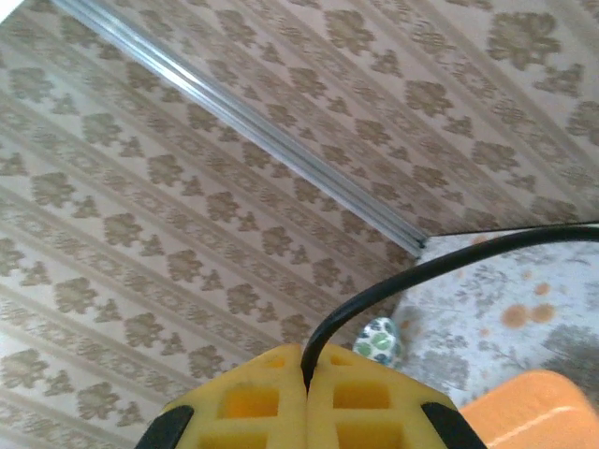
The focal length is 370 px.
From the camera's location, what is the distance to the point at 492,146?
0.504m

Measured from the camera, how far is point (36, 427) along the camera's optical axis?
616mm

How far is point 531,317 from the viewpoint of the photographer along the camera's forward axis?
0.509 meters

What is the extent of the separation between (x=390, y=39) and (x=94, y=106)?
559mm

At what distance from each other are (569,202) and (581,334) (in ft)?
0.622

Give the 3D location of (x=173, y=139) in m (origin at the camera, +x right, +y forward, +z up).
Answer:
(-0.258, 0.731, 0.169)

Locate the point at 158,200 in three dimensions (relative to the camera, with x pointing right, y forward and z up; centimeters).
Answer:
(-28.1, 71.4, 4.6)

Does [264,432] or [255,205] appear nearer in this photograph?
[264,432]

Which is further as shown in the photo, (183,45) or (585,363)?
(183,45)

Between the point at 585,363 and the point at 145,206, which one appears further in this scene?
the point at 145,206

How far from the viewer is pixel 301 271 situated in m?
0.801

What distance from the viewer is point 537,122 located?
429mm

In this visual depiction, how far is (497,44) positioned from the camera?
1.219 feet

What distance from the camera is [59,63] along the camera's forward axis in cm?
67.0

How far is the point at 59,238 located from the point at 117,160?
0.176m

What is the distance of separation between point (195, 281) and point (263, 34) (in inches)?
18.22

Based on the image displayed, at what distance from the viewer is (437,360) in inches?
24.00

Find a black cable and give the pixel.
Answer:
[412,271]
